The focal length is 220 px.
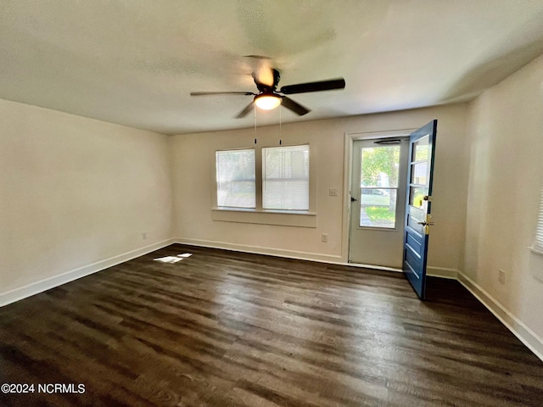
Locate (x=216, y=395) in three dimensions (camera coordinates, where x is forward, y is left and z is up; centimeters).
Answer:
(147, 36, -127)

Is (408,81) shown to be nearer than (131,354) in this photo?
No

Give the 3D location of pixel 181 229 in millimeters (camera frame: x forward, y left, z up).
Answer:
(4934, 1988, -575)

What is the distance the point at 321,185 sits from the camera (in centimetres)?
367

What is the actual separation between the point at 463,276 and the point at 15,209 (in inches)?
222

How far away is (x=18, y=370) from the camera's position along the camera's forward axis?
1.67m

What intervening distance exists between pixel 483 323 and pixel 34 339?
4.17 m

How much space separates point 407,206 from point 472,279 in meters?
1.12

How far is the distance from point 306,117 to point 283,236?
204 cm

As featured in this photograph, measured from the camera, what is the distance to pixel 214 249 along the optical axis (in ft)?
14.8

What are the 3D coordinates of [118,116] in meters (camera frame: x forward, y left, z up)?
(3.26, 2.25, 1.28)

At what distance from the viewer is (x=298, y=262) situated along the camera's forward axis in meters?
3.77

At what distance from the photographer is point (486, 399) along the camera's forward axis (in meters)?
1.41

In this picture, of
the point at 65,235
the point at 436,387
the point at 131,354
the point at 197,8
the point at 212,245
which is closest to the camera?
the point at 197,8

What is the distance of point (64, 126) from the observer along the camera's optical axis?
3.06 metres

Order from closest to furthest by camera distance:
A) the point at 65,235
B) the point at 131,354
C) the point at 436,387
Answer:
the point at 436,387 < the point at 131,354 < the point at 65,235

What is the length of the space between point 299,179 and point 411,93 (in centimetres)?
191

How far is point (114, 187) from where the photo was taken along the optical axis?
3.74 meters

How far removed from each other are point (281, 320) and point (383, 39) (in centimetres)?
251

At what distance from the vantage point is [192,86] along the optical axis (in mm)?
2236

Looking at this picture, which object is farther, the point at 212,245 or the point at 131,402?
the point at 212,245

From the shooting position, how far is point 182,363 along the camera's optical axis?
1733 mm

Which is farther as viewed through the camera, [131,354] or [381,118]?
[381,118]
